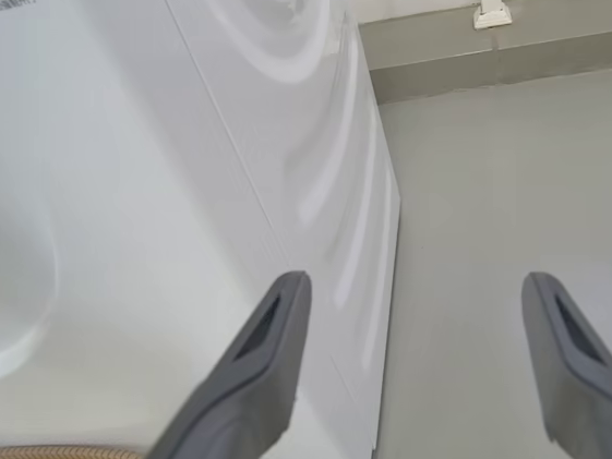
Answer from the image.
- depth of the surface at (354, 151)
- Around 58.0 cm
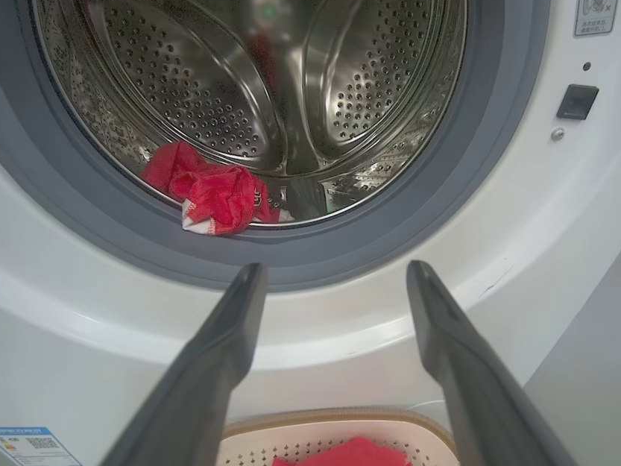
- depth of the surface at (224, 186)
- Around 35.1 cm
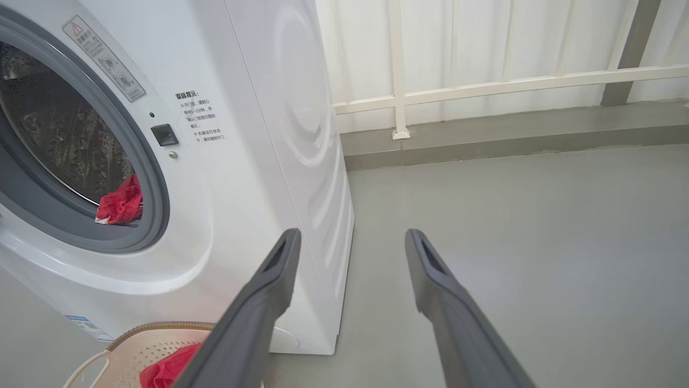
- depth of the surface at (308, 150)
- Around 44.6 cm
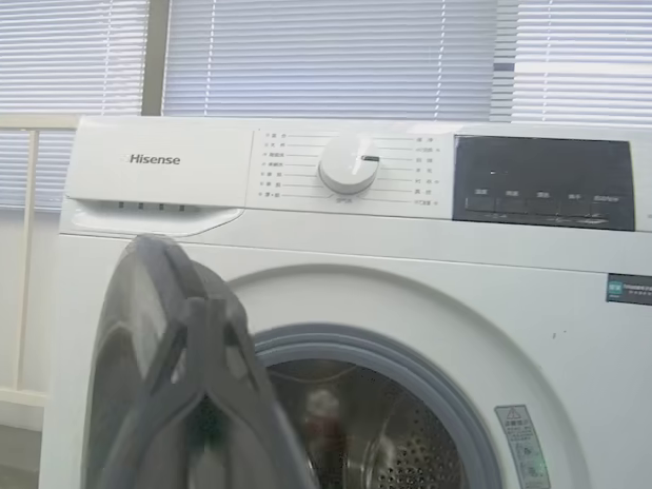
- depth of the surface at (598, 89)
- Around 127.5 cm
